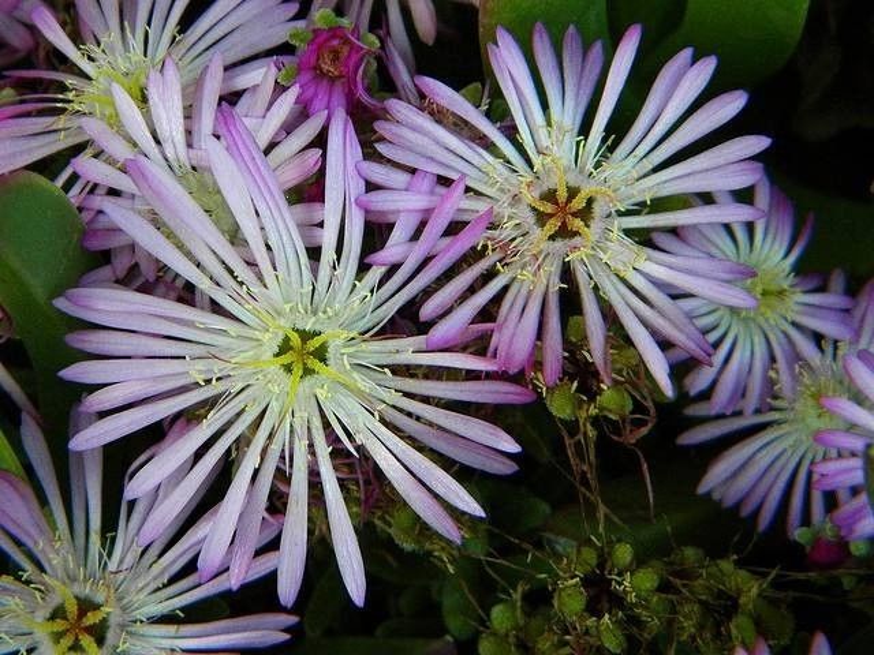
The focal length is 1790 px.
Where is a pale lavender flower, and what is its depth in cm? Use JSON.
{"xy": [283, 356], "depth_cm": 15.9}
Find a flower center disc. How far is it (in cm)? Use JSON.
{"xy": [564, 213], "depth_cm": 16.2}
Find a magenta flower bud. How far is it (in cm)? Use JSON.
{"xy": [333, 71], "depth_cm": 15.9}
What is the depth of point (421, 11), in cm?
17.8
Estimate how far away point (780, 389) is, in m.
0.185
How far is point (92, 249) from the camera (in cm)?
15.9
